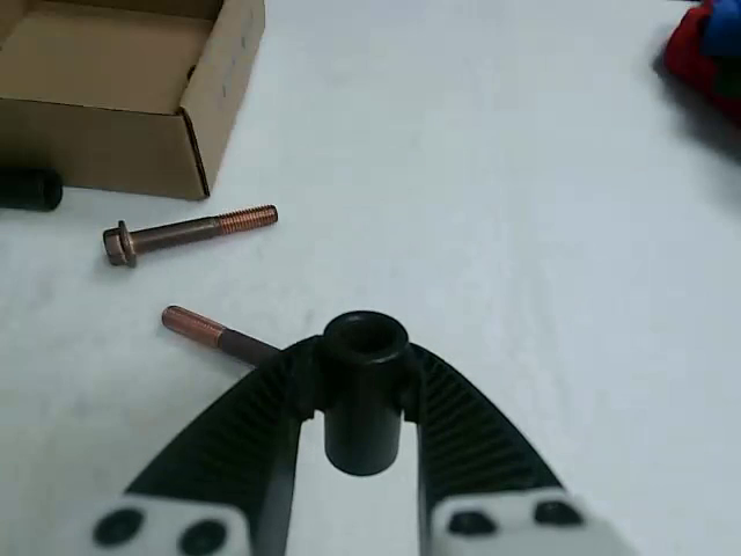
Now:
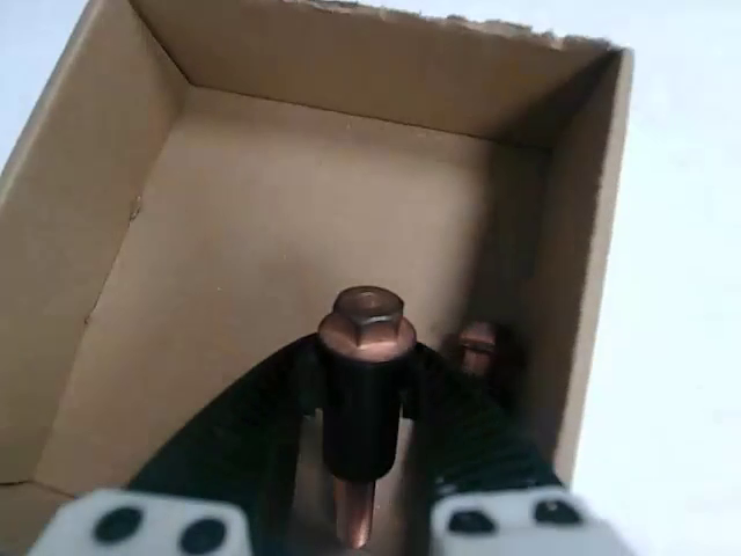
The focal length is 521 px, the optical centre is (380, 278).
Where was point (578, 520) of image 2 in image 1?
on the gripper
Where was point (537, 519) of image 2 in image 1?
on the gripper
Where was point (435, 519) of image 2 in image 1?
on the gripper
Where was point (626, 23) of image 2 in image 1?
out of view
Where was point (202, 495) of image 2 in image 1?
on the gripper
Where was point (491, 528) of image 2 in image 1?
on the gripper
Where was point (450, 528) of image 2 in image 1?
on the gripper
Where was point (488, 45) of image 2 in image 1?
out of view
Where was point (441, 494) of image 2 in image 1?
on the gripper
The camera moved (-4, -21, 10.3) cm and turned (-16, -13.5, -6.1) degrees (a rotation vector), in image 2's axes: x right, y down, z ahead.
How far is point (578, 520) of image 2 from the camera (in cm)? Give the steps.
Match in image 1: it moves with the camera, so can't triangulate
Depth by eye ≈ 7.7 cm
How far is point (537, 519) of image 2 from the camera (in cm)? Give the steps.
Match in image 1: it moves with the camera, so can't triangulate
Depth by eye ≈ 7.7 cm
